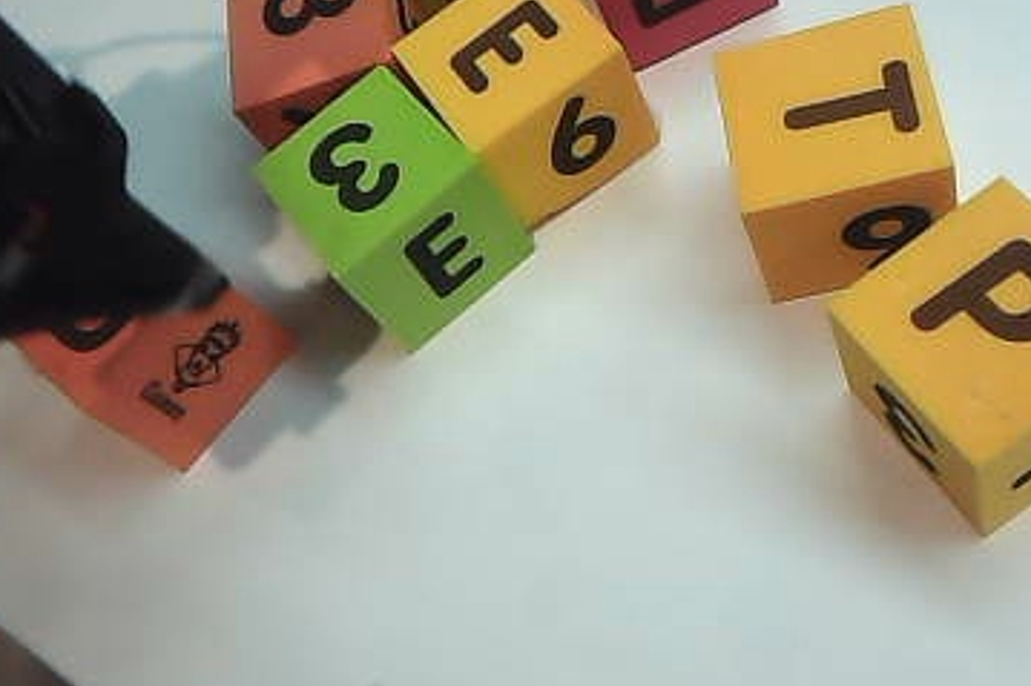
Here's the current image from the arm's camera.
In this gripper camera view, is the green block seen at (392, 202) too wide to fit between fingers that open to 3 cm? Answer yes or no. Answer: Yes.
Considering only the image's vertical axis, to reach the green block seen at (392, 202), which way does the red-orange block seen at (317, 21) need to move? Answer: Down.
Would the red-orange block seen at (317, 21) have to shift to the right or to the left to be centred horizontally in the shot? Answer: Right.
